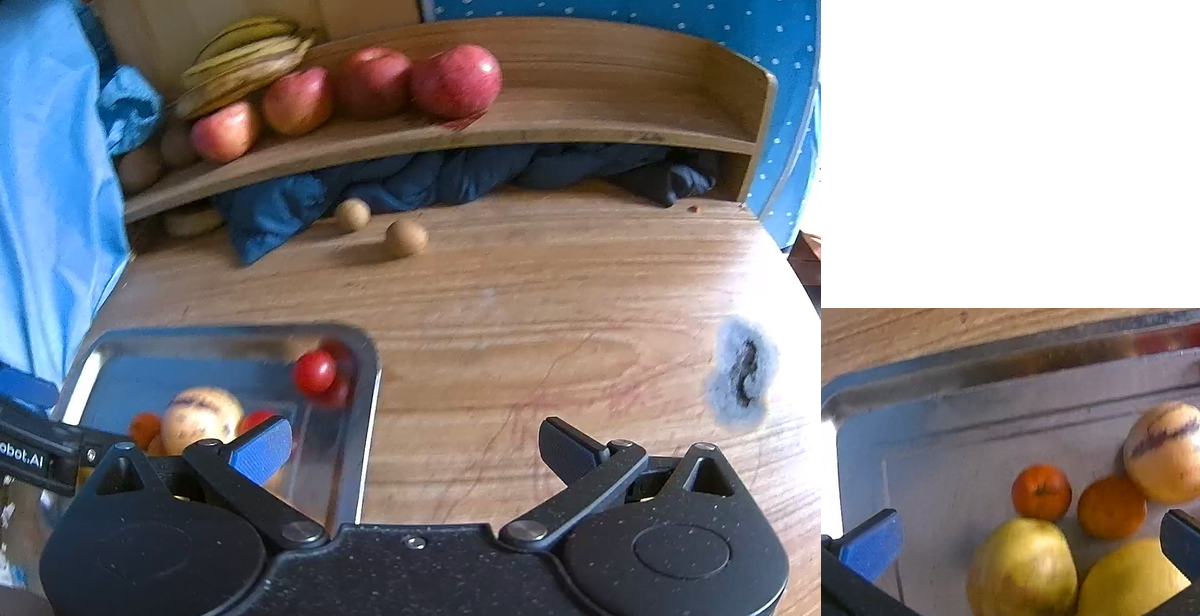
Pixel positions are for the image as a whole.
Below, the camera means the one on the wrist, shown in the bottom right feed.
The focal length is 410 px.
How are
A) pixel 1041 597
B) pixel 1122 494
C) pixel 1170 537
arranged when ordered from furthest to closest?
pixel 1122 494, pixel 1041 597, pixel 1170 537

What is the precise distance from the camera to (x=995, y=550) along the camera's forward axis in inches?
6.72

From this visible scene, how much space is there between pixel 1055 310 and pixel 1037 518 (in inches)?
5.04

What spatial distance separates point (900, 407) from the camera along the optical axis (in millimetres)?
234

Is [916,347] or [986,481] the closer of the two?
[986,481]

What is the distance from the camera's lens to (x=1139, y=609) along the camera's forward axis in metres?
0.153

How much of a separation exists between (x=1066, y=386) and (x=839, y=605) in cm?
18.0

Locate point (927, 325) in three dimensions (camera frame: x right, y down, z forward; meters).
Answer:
(-0.055, -0.087, 0.245)

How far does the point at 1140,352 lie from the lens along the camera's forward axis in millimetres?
219

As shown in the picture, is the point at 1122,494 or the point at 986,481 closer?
the point at 1122,494

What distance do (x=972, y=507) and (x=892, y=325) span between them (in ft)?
0.431

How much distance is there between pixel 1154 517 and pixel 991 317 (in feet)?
0.507

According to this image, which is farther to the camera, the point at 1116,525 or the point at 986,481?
the point at 986,481

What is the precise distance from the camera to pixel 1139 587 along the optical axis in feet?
0.510

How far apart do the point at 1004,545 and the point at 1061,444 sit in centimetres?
7.4

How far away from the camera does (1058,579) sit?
0.548 ft

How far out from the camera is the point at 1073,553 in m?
0.209

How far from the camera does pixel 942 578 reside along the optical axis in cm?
21.7

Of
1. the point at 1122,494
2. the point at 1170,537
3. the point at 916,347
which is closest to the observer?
the point at 1170,537

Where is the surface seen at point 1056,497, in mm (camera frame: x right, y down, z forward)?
(22, 17, 196)

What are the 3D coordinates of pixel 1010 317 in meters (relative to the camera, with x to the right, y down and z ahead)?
(-0.001, -0.089, 0.238)

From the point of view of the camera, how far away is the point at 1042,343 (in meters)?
0.216

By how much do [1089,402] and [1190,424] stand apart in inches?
2.70
